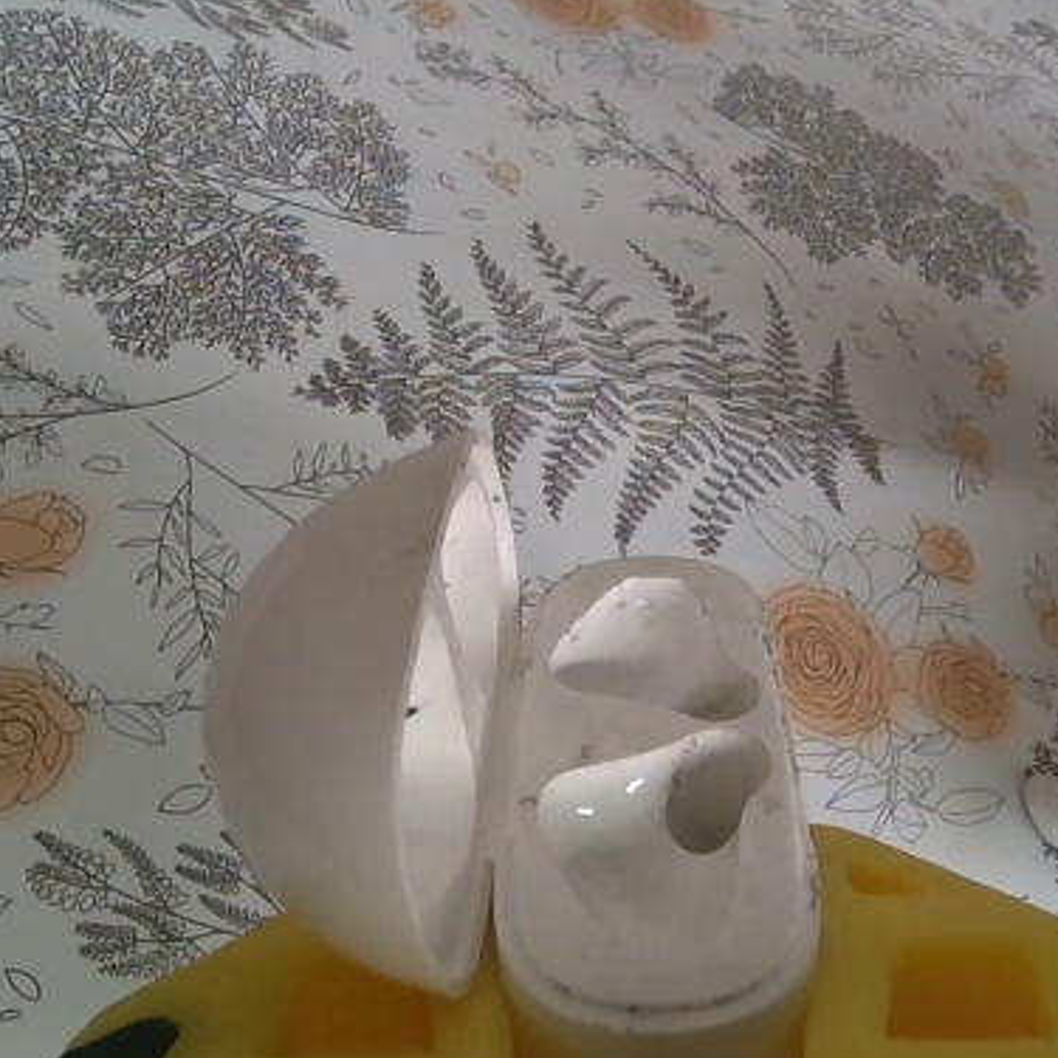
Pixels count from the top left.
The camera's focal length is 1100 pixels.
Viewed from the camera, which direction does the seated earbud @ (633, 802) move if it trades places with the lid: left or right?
left
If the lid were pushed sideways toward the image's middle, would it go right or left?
right
